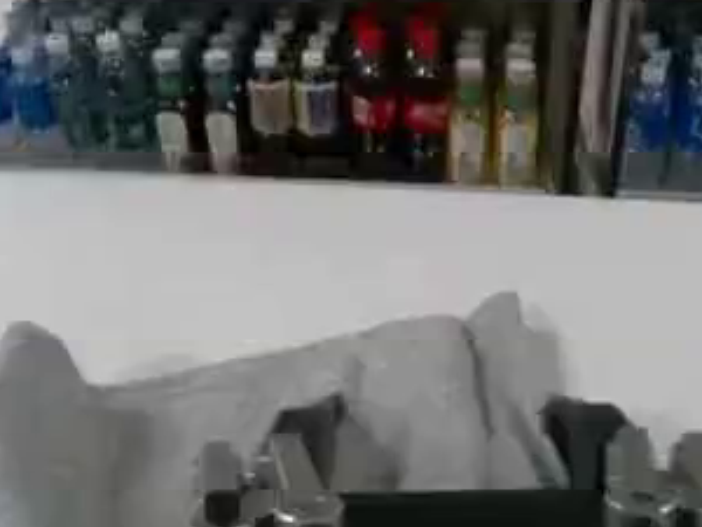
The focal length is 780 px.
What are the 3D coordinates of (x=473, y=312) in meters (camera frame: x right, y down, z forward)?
(0.043, 0.017, 0.267)

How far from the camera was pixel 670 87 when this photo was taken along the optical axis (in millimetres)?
1060

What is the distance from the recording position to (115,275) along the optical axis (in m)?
0.30

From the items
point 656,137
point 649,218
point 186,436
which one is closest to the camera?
point 186,436

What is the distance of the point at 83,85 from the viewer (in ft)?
3.81

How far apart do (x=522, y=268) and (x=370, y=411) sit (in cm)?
9.5

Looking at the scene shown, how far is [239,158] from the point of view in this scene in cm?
119.7

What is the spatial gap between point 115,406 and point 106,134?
1039mm

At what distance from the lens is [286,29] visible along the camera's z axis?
119.4 centimetres

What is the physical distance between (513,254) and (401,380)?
8.8cm

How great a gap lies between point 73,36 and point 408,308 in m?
1.04

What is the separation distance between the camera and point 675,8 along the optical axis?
3.720 feet

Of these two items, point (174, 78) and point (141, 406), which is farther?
point (174, 78)

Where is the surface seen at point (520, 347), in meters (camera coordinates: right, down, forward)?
(0.056, 0.027, 0.248)

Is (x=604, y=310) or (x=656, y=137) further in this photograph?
(x=656, y=137)

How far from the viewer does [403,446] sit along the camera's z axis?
22.3cm

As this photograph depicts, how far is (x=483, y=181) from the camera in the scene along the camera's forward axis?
1148 mm

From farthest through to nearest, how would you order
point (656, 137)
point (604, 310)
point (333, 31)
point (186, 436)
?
1. point (333, 31)
2. point (656, 137)
3. point (604, 310)
4. point (186, 436)

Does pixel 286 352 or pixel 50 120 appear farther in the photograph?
pixel 50 120

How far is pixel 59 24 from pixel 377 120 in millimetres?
544

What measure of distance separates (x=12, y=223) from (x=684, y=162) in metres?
0.96

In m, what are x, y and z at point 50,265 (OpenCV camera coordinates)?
(-0.115, 0.001, 0.311)

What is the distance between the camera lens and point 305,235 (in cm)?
32.0
